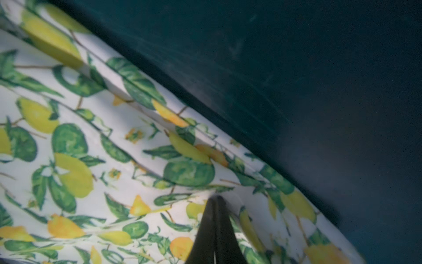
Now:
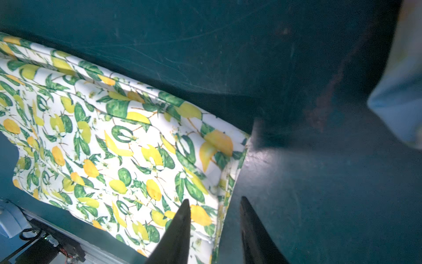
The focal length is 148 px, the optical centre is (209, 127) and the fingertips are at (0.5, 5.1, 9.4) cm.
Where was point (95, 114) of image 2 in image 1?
[127, 169]
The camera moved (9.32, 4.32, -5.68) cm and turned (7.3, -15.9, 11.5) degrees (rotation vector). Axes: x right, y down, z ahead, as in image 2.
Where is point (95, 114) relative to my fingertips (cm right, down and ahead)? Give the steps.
In image 1: (127, 169)
Lens distortion: small
Corrected for the turn = (127, 169) rotated by (-7.3, 15.9, -11.5) degrees = (183, 196)
Parallax in x = 183 - 95 = 88 px
Pixels from centre = 183 - 209 = -26 px
Depth = (focal length * move right - pixels from centre * move ahead) / parallax = (148 * 9.32 - (-26) * (-5.68)) / 88 = (1379.36 - 147.68) / 88 = 1231.68 / 88 = 14.0 cm
Right of the camera = (x - centre x) * depth / focal length = (95 - 209) * 14.0 / 148 = -10.8 cm
Down from the camera = (y - centre y) * depth / focal length = (114 - 127) * 14.0 / 148 = -1.2 cm
From the fingertips = (right, down, depth) - fingertips = (-10.8, -1.2, 14.0) - (0.5, 5.1, 9.4) = (-11.3, -6.3, 4.6) cm
Would closing now pinch that exact spot? no
